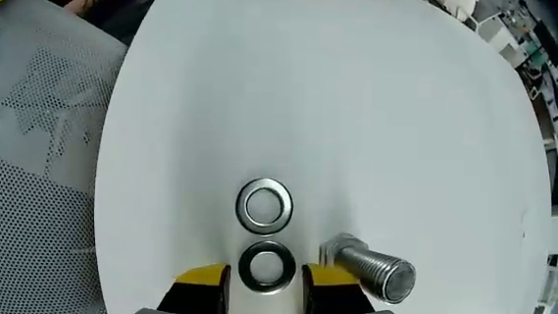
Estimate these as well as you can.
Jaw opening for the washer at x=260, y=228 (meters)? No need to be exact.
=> 0.04
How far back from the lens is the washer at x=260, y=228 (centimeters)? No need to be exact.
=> 13
